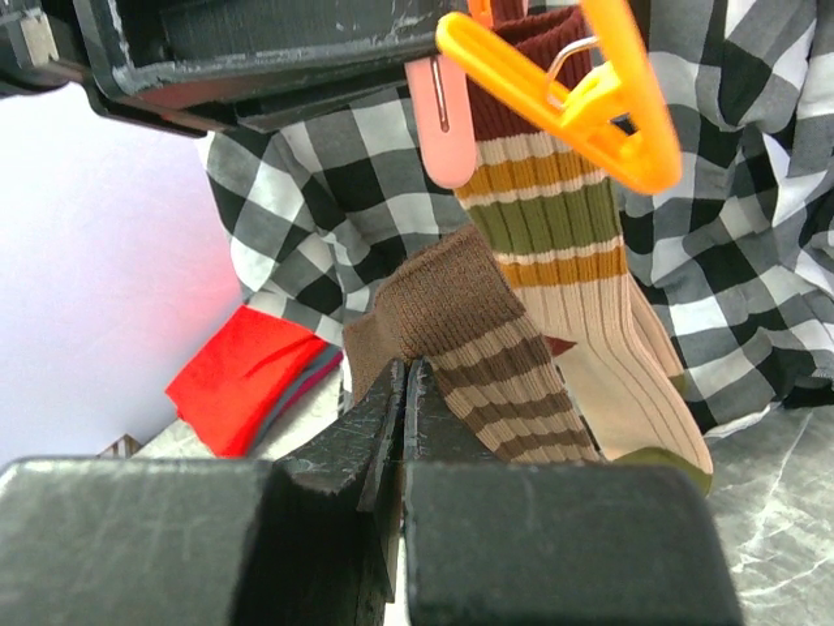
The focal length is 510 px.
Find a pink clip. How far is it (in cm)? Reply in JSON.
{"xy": [435, 77], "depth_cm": 13.1}
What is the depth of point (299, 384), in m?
0.59
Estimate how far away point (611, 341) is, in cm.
27.5
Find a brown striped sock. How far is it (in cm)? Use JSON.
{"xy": [447, 309], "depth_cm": 14.4}
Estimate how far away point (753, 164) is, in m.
0.41
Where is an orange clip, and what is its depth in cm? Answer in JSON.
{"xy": [644, 159], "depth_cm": 10.8}
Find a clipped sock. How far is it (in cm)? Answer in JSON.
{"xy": [542, 208], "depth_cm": 22.9}
